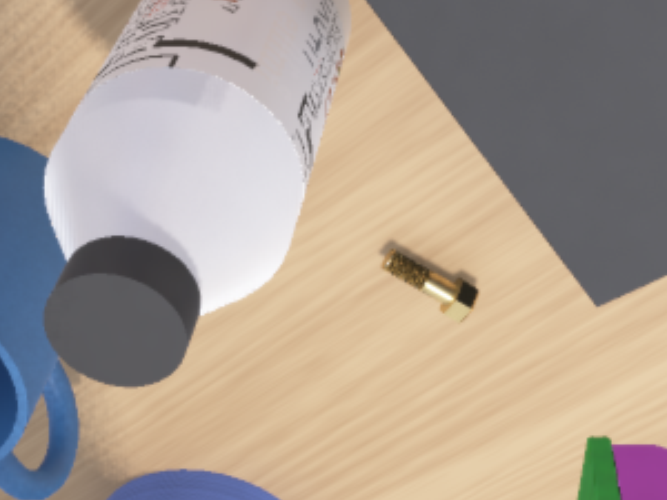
- So how far away from us is the bolt near column 434, row 285 in this picture?
Options: 20.2 centimeters | 43.2 centimeters
- 43.2 centimeters
- please estimate depth for the bottle near column 192, row 147
Options: 13.8 centimeters | 29.2 centimeters | 61.7 centimeters | 6.5 centimeters
- 29.2 centimeters
- I'm trying to figure out if the spot at pixel column 594, row 74 or the spot at pixel column 287, row 496 is closer to the camera. Which?
Options: the spot at pixel column 287, row 496 | the spot at pixel column 594, row 74
- the spot at pixel column 594, row 74
- In three-dimensional space, how far apart are the bolt near column 434, row 285 and the bottle near column 192, row 147?
Options: 15.7 centimeters | 7.9 centimeters | 62.4 centimeters | 31.3 centimeters
- 15.7 centimeters
- the depth at the spot at pixel column 256, row 101?
Options: 30.9 centimeters | 140.8 centimeters | 66.0 centimeters | 300.6 centimeters
- 30.9 centimeters
- What distance is there between the spot at pixel column 256, row 101 and the spot at pixel column 292, row 94?
Options: 3.3 centimeters | 1.7 centimeters
- 1.7 centimeters
